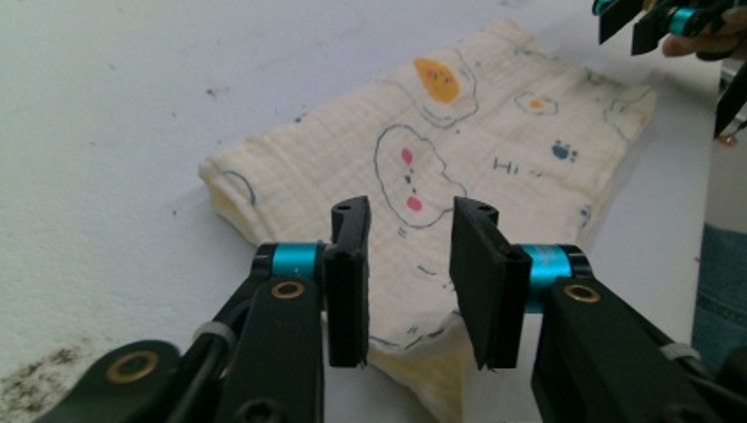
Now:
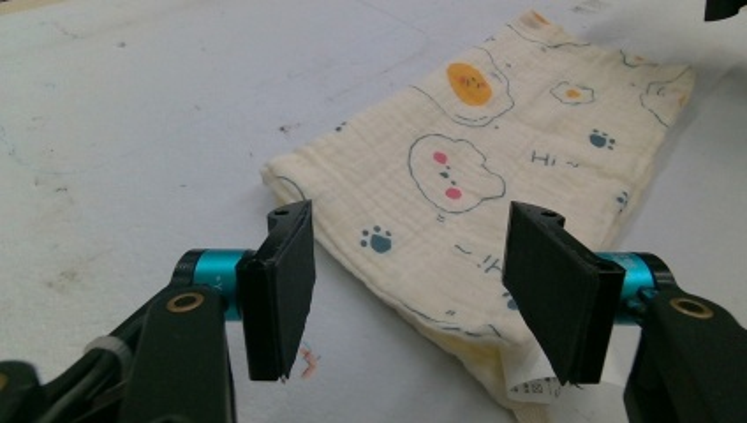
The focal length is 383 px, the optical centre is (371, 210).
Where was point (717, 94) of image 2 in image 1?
[671, 120]
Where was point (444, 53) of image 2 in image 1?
[411, 48]
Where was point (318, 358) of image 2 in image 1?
hidden
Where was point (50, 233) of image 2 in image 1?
out of view
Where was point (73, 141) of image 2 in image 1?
out of view
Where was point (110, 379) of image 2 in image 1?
on the gripper
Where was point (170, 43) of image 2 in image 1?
out of view
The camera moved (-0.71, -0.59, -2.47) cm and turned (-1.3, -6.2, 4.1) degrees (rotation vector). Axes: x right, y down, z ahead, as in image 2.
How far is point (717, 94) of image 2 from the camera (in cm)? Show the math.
In image 1: (671, 120)
Lens distortion: small
Without the rotation = (671, 120) rotated by (1.3, 6.2, -4.1) degrees = (738, 76)
Shift in x = 738 − 717 = 21 px
Pixels from centre = 738 − 371 = 367 px
Depth = (focal length × move right − pixels from centre × move ahead) / shift = (383 × (-0.71) − 367 × (-2.47)) / 21 = (-271.93 − (-906.49)) / 21 = 634.56 / 21 = 30.2 cm
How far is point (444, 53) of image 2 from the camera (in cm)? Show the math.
In image 1: (411, 48)
Lens distortion: small
Without the rotation = (411, 48) rotated by (1.3, 6.2, -4.1) degrees = (442, 31)
Shift in y = 31 − 53 = -22 px
Pixels from centre = 31 − 210 = -179 px
Depth = (focal length × move down − pixels from centre × move ahead) / shift = (383 × (-0.59) − (-179) × (-2.47)) / (-22) = (-225.97 − 442.13) / (-22) = -668.1 / (-22) = 30.4 cm
